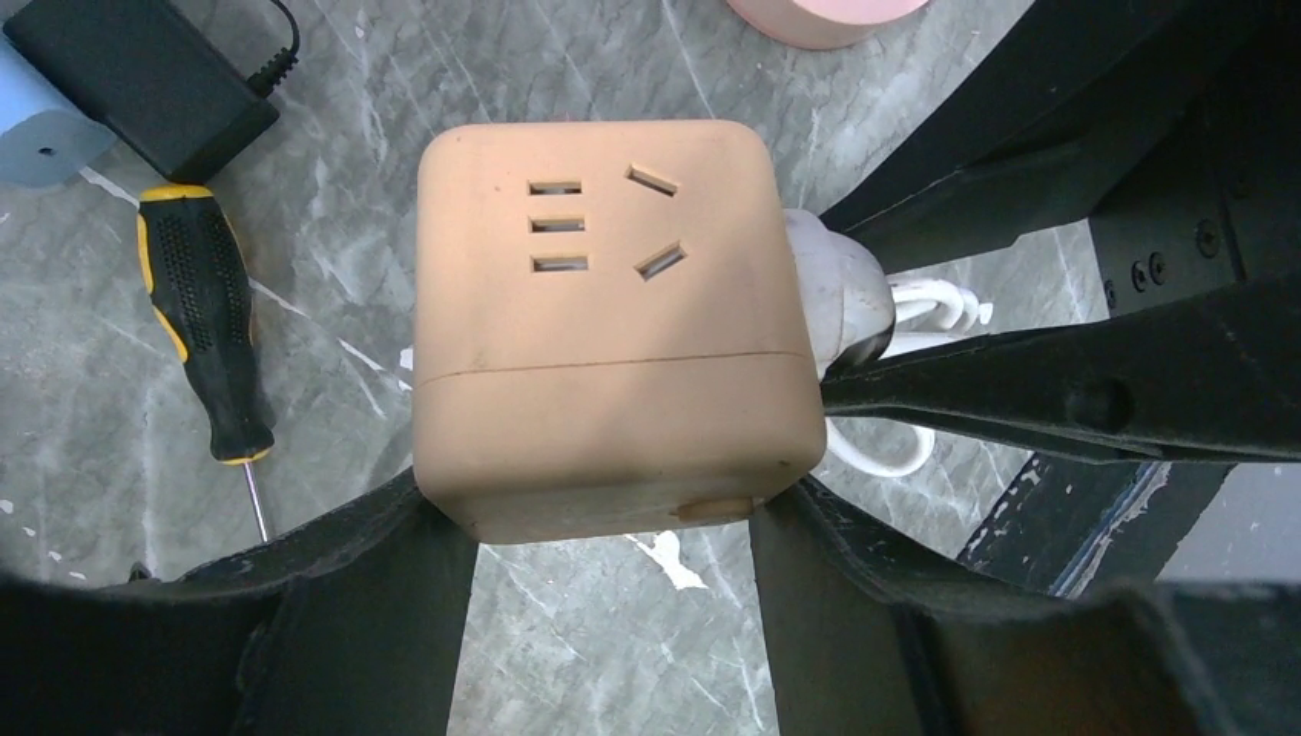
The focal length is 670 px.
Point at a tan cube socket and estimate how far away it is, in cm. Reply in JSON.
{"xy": [606, 322], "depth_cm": 9.0}
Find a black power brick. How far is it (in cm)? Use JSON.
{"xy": [146, 77], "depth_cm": 17.4}
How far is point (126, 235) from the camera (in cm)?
20.1
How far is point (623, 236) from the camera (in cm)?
9.4
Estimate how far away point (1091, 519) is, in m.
0.335
